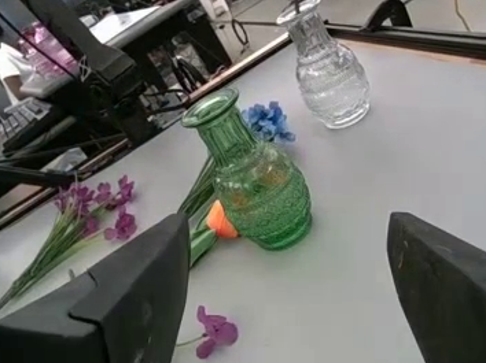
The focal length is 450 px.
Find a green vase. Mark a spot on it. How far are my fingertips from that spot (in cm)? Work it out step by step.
Where the fingertips would meet: at (294, 232), depth: about 10.9 cm
Green vase: at (262, 191), depth: about 34.4 cm
Ahead = object depth - fingertip depth = 34.4 - 10.9 = 23.5 cm
Right of the fingertips: about -0.1 cm
Down from the fingertips: about 0.8 cm
Distance = sqrt(ahead^2 + right^2 + down^2) = sqrt(23.5^2 + (-0.1)^2 + 0.8^2) = 23.5 cm
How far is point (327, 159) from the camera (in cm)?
45.3
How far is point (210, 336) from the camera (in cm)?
32.5
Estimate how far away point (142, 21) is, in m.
1.28
